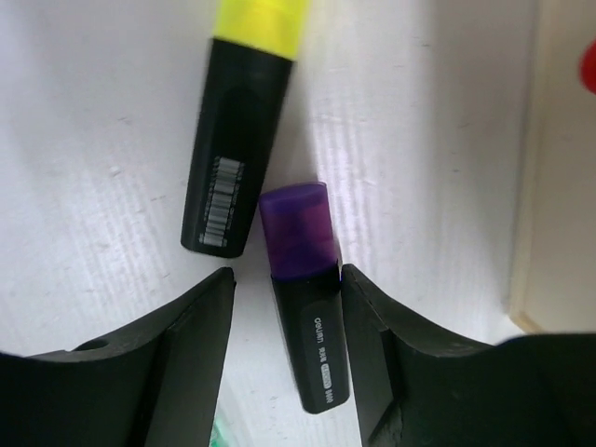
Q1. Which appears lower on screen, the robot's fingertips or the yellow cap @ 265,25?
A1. In the shot, the robot's fingertips appear lower than the yellow cap @ 265,25.

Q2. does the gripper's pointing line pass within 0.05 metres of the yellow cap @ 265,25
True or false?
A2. False

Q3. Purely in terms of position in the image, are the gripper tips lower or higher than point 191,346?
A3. In the image, the gripper tips appear higher than point 191,346.

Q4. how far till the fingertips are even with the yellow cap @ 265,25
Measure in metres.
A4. Still 0.034 metres.

